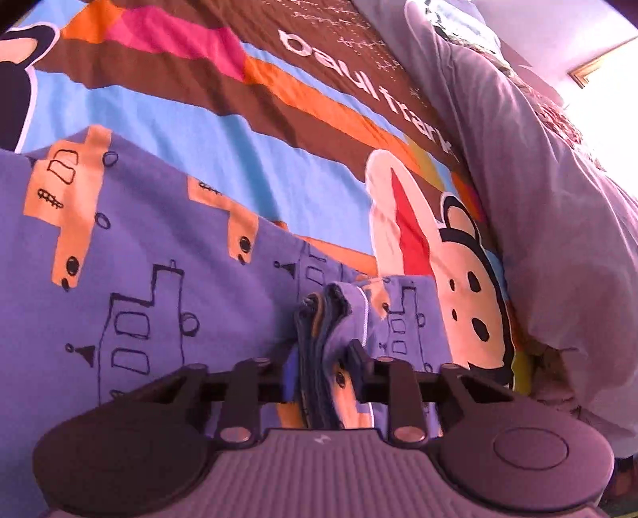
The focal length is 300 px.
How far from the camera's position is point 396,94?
473mm

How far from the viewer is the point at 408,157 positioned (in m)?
0.379

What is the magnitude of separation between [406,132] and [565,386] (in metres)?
0.507

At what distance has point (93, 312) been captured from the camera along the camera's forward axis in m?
0.096

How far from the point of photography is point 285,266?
0.555ft

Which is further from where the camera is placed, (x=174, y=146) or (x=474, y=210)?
(x=474, y=210)

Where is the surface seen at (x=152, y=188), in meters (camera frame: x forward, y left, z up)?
(0.135, 0.087, 0.038)

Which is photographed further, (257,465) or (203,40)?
(203,40)

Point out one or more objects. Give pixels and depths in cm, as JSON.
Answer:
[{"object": "grey duvet", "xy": [540, 179], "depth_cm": 37.8}, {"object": "blue pants", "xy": [131, 255], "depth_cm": 11.5}, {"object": "striped cartoon bedspread", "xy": [223, 131], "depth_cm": 19.2}]

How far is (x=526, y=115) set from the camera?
0.425m

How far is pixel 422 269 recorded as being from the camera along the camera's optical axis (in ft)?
0.950

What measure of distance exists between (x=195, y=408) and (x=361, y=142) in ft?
1.012

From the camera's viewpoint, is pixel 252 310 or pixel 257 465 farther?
pixel 252 310

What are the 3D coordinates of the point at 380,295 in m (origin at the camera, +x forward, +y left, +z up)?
(0.194, -0.041, -0.024)

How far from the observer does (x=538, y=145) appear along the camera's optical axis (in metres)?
0.387

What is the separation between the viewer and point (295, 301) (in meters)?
0.164

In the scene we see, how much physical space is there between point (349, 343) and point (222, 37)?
1.033 ft
